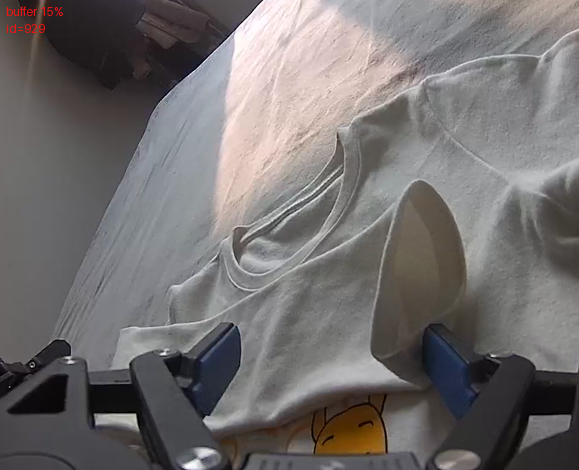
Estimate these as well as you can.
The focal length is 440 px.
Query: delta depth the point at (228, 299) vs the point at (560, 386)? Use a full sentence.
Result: The extra depth of the point at (228, 299) over the point at (560, 386) is 25.4 centimeters.
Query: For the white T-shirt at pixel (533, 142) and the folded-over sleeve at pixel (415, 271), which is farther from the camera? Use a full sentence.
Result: In this photo, of the white T-shirt at pixel (533, 142) and the folded-over sleeve at pixel (415, 271), the more distant one is the white T-shirt.
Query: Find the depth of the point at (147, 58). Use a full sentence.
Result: Looking through the camera, the point at (147, 58) is about 236.4 centimeters away.
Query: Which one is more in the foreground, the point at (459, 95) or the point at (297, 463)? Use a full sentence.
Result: Measured from the camera, the closer of the point at (459, 95) and the point at (297, 463) is the point at (297, 463).
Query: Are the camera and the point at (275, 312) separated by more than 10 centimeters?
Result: yes
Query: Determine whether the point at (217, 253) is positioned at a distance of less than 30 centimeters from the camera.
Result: no
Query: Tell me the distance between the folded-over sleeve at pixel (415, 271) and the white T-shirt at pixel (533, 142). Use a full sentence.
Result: The direct distance between the folded-over sleeve at pixel (415, 271) and the white T-shirt at pixel (533, 142) works out to 9.5 centimeters.
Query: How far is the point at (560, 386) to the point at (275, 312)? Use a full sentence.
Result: Measured point to point, the point at (560, 386) and the point at (275, 312) are 18.3 centimeters apart.
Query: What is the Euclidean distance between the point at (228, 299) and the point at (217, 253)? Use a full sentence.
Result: The distance of the point at (228, 299) from the point at (217, 253) is about 9.0 centimeters.
